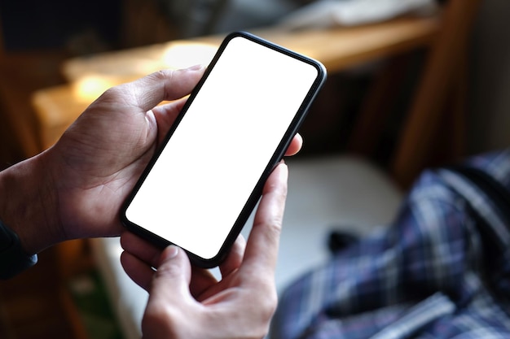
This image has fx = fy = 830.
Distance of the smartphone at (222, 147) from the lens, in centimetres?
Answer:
About 51.6 centimetres.
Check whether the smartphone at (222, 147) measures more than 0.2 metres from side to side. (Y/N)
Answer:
N.
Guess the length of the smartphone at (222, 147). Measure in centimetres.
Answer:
Around 14.4 centimetres, longest side.
